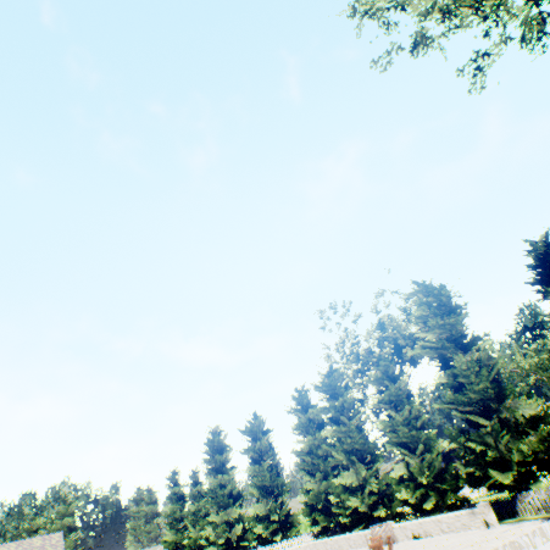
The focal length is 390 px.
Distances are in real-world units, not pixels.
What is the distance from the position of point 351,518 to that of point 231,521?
1897 cm

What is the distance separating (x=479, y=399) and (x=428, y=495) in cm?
678

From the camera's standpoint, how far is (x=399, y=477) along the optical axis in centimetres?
2546

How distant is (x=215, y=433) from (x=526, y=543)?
4441cm

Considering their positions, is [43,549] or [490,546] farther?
[43,549]

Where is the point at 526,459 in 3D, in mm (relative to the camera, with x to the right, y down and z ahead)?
(12011, 8816, 19222)

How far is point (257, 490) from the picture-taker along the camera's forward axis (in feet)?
117

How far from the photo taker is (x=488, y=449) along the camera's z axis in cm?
2165

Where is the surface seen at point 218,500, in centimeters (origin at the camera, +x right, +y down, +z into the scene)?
(-605, 2412, 4184)

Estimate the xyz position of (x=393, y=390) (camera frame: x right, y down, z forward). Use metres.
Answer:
(8.02, 7.87, 26.94)

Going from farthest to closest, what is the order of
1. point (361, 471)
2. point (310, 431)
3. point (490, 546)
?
1. point (310, 431)
2. point (361, 471)
3. point (490, 546)

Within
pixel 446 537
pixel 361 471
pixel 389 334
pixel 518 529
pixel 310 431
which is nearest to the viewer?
pixel 518 529

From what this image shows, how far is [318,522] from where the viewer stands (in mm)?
30584

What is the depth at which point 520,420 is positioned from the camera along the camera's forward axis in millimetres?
21051

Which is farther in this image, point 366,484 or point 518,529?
point 366,484

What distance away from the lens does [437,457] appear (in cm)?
2478

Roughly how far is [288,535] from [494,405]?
70.6ft

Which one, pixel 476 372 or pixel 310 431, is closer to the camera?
pixel 476 372

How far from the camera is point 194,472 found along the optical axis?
49530 millimetres

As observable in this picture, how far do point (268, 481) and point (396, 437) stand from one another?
15.1 m

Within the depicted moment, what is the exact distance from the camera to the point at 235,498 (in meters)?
43.1

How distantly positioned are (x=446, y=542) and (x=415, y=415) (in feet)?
30.4

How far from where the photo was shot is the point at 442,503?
23.5 meters
